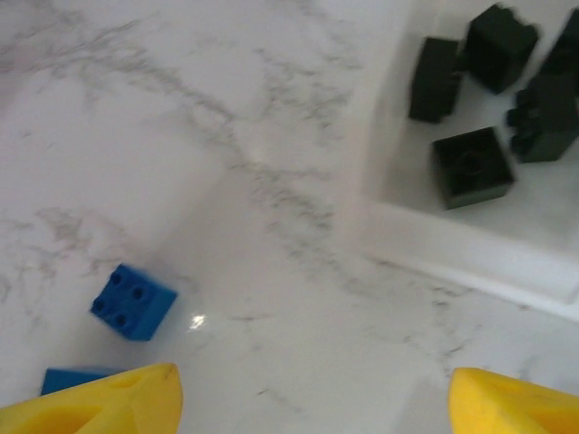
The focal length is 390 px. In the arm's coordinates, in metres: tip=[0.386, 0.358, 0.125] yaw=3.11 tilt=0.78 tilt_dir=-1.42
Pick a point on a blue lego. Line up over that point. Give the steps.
Blue lego: at (133, 303)
Going straight down, the gripper lands at: (354, 377)
Error right in the picture ≈ -0.113 m
Error up in the picture ≈ 0.036 m
Picture right, in the arm's axes = (cos(yaw), sin(yaw)) = (cos(3.11), sin(3.11)) = (-1.000, 0.032)
Picture up, in the arm's axes = (-sin(yaw), cos(yaw)) = (-0.032, -1.000)
Move = error right × picture right + error up × picture up = -0.113 × (-1.000, 0.032) + 0.036 × (-0.032, -1.000) = (0.112, -0.040) m
Goal = tip + move = (0.386, 0.358) + (0.112, -0.040) = (0.498, 0.318) m
Distance to move = √(0.112² + (-0.040)²) = 0.119 m
Lined up before moving (within 0.02 m)? 0.119 ≥ 0.02, so no
